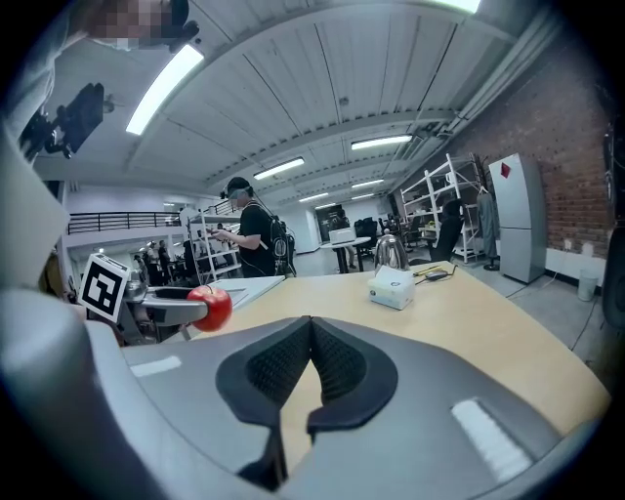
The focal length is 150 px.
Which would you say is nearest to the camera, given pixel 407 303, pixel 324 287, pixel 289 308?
pixel 407 303

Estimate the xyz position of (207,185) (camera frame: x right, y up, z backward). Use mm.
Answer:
(-2599, 1475, -3056)

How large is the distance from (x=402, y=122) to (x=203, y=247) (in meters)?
4.657

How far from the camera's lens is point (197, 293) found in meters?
0.197

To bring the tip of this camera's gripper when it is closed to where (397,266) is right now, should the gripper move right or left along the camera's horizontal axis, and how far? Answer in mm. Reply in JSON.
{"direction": "right", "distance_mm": 345}

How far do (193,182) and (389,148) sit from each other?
4.959m

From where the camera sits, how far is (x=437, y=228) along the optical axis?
2.787 m

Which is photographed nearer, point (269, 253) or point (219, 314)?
point (219, 314)

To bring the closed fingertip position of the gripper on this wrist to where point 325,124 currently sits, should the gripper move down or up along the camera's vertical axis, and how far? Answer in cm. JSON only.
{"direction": "up", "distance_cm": 214.9}

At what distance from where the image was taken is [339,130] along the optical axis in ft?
7.172

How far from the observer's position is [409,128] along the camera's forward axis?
2.281m

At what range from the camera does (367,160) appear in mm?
3793

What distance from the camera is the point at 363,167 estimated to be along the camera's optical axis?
4232 mm

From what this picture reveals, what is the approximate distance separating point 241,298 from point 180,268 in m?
4.160

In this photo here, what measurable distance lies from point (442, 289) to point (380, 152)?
4256 millimetres

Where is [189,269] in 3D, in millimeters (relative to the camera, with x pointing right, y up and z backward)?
(-2975, -587, -2955)

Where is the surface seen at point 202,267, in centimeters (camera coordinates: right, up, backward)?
(-252.3, -51.1, -291.3)

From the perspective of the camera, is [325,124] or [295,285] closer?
[295,285]

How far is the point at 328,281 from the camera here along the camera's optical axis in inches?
31.93

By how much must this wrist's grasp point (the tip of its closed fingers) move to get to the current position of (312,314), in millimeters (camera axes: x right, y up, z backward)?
(7, -195, -387)

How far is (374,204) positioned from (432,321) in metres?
5.254

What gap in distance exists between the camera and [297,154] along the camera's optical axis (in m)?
3.046

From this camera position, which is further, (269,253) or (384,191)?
(384,191)

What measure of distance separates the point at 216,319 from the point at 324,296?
49.5cm

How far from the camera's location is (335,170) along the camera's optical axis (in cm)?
407.7

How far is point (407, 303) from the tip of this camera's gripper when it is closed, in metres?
0.452

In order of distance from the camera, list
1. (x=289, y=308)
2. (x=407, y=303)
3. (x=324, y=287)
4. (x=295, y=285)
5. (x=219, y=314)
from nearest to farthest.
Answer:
(x=219, y=314) < (x=407, y=303) < (x=289, y=308) < (x=324, y=287) < (x=295, y=285)
